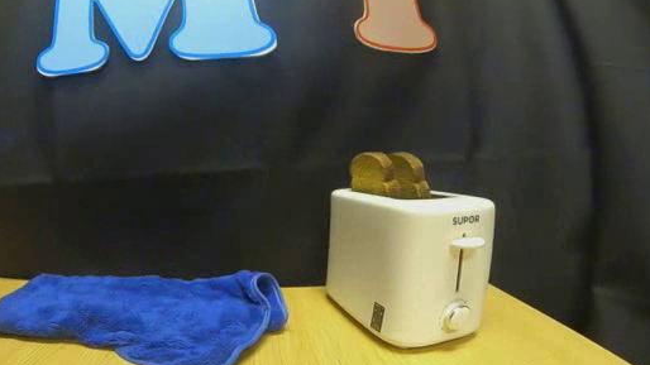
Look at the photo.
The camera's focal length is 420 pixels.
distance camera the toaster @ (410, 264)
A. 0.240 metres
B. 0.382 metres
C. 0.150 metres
B
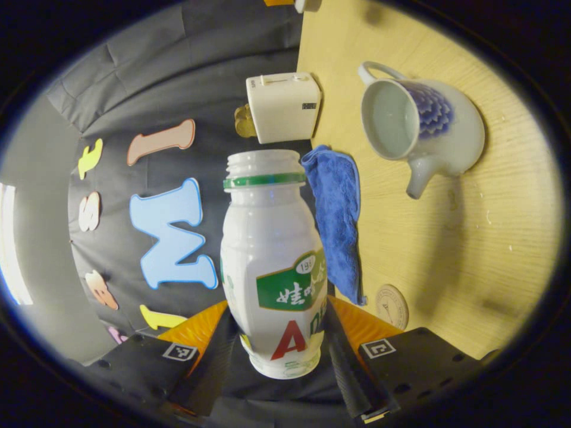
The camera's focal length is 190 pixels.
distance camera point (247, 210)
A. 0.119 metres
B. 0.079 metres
B
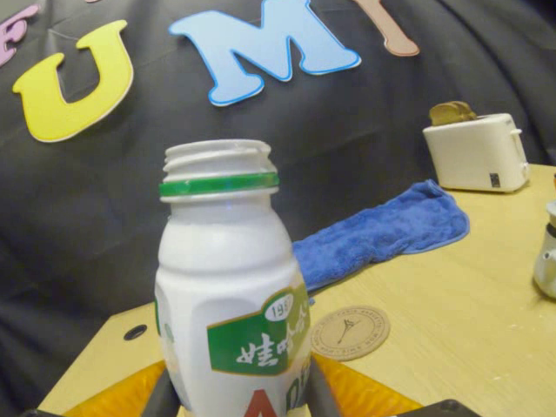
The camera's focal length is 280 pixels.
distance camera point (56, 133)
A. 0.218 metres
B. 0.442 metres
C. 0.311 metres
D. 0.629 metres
B
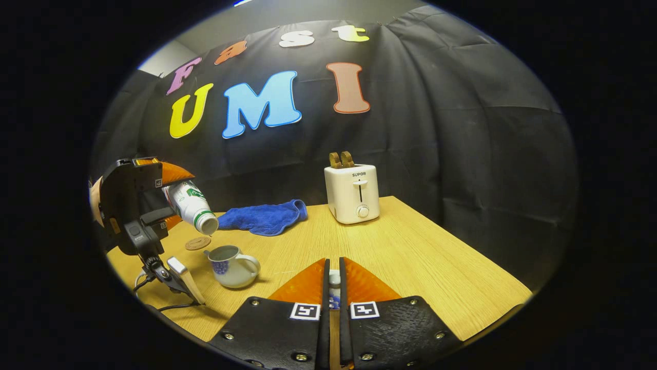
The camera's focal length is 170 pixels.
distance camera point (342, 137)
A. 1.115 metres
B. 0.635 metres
B
